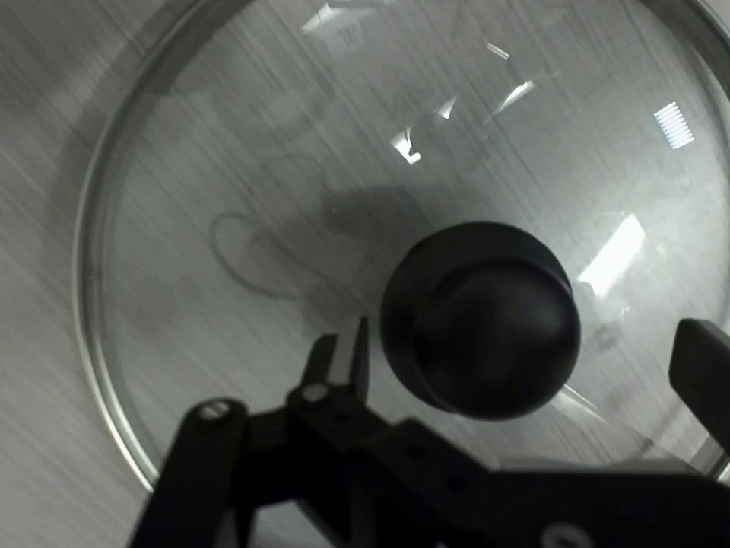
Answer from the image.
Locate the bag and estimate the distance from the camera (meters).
No bag in view
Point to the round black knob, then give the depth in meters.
(496, 343), 0.144 m
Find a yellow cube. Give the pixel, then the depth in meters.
Not in the image
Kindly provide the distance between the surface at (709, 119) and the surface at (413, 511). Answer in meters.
0.186
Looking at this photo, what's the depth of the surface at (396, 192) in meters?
0.199
